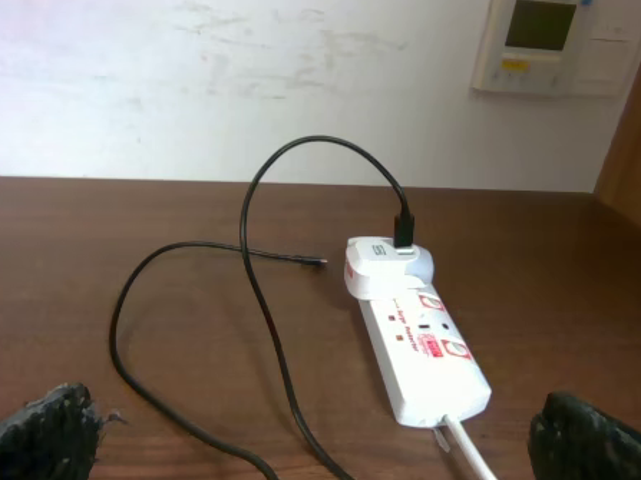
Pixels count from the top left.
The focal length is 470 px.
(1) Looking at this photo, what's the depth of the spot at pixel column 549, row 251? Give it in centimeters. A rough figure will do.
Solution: 53
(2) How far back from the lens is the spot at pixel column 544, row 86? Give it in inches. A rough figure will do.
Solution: 24
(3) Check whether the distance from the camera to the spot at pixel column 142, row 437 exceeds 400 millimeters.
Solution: No
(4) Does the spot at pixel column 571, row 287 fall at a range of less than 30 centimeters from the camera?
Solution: No
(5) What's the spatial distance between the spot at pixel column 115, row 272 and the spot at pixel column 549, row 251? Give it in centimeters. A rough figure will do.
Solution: 46
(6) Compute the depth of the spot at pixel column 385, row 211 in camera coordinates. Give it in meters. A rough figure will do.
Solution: 0.58
